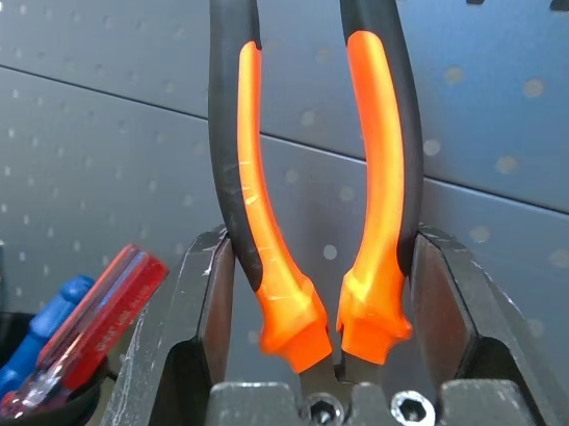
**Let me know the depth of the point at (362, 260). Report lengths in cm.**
12.2 centimetres

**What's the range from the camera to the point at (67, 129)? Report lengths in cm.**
23.8 centimetres

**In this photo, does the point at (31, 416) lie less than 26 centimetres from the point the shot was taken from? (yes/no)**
yes

